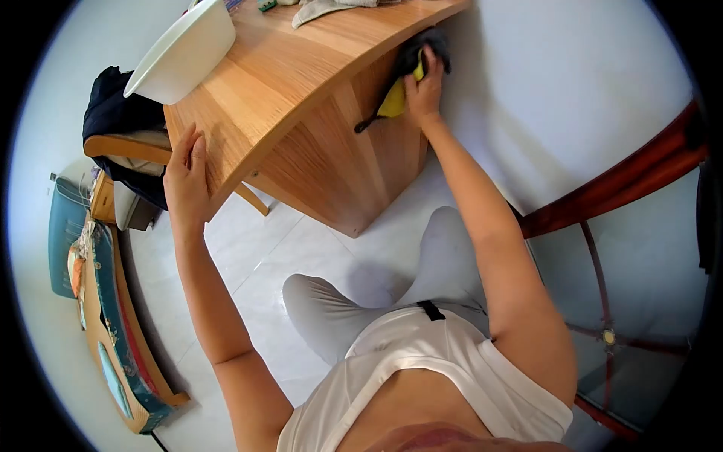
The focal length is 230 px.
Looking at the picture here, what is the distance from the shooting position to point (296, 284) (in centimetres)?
64.1

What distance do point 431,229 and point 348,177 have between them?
28.7 centimetres

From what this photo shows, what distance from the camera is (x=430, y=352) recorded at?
0.844 ft

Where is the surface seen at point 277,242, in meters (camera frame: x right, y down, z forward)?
(-0.398, 0.135, 1.040)

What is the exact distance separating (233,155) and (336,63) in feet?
0.580

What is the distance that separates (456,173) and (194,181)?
0.386 m

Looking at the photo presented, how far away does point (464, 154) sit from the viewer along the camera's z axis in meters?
0.349

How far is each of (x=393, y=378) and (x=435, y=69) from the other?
484 mm

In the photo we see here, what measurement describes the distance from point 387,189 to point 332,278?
43.8cm

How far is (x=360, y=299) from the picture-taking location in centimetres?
88.2

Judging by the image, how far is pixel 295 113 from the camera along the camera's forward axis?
260 mm

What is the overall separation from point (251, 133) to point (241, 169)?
0.151 feet

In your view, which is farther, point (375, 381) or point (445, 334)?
point (445, 334)

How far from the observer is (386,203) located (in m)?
0.919

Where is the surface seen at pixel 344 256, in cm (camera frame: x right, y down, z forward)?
(-7.3, 18.1, 95.7)

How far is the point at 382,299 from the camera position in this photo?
867 millimetres

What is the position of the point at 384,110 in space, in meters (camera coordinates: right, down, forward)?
(0.039, -0.180, 0.375)

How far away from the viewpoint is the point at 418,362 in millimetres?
254

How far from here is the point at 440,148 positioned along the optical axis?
14.78 inches
